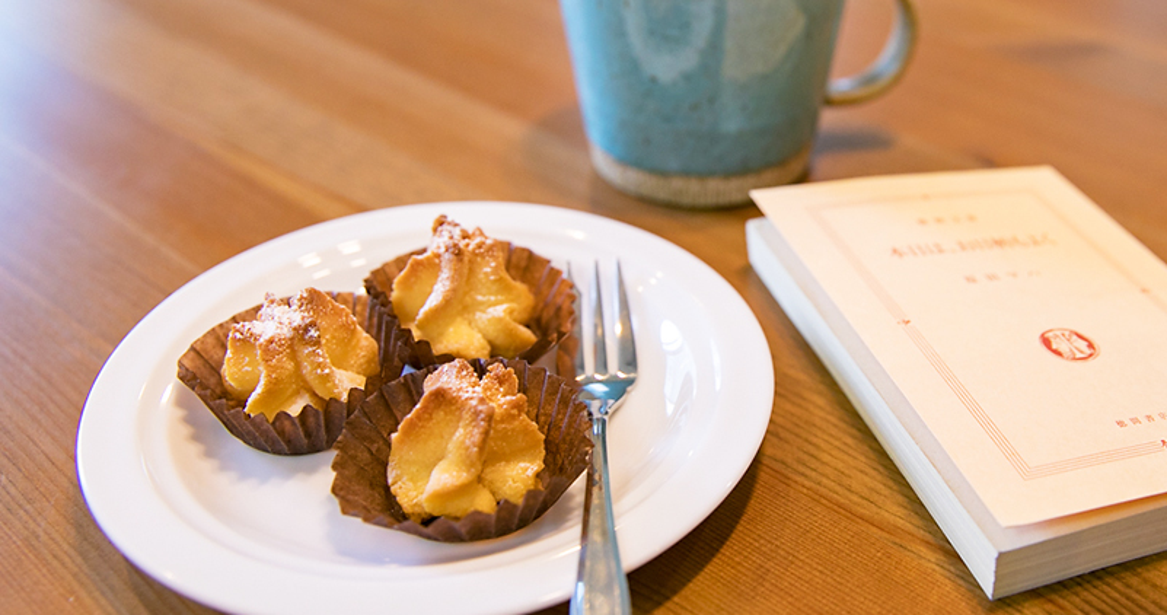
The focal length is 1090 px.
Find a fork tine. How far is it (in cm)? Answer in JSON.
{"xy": [624, 330], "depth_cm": 35.0}
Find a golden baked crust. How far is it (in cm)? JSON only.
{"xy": [465, 445], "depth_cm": 28.4}
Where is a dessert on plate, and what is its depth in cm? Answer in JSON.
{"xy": [464, 449], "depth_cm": 28.4}
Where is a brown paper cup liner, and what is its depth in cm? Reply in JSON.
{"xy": [475, 525], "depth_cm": 27.6}
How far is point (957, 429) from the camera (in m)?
0.29
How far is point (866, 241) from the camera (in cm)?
36.9
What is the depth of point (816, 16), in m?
0.38
